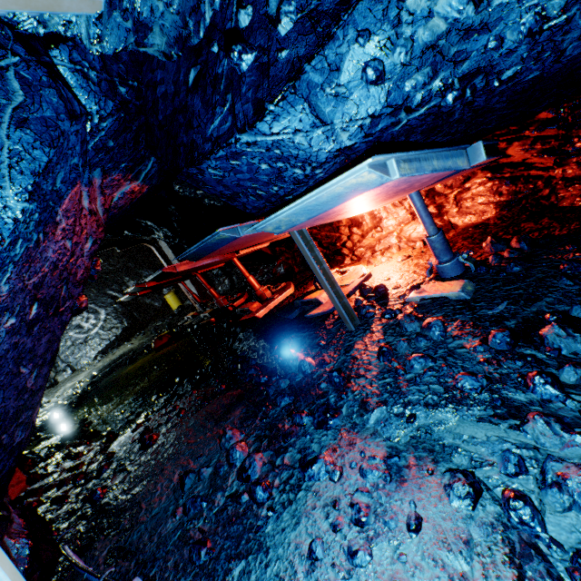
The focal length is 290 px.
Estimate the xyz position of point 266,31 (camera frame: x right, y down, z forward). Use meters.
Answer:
(-0.13, -1.38, 1.55)

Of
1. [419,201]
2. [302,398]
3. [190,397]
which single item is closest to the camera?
[302,398]

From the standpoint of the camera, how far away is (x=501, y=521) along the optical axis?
176 cm

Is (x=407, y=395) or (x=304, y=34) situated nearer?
(x=304, y=34)

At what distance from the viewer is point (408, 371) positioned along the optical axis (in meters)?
3.12

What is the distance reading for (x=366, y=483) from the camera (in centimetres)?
228

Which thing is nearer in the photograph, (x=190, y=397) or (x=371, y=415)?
(x=371, y=415)

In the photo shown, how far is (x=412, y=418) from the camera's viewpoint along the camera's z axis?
2.65 metres

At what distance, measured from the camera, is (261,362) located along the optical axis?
5293mm

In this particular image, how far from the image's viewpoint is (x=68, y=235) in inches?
86.5

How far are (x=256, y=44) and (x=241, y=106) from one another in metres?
0.31

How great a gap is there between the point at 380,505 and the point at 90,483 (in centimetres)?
453

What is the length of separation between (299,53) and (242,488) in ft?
11.4

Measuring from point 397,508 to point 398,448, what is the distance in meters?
0.51

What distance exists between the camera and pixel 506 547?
64.7 inches

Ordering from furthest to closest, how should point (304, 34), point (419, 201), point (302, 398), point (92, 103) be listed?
1. point (419, 201)
2. point (302, 398)
3. point (92, 103)
4. point (304, 34)

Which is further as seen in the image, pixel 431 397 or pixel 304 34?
pixel 431 397

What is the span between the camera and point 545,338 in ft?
8.70

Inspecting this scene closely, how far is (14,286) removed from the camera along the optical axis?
1.74 metres

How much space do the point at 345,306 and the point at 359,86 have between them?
10.0 ft

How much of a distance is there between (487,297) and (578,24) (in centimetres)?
268

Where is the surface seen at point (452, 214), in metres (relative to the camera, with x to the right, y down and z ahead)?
(3.40, -1.59, 6.10)

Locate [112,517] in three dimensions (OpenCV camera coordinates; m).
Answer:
(-2.10, 2.67, 3.41)
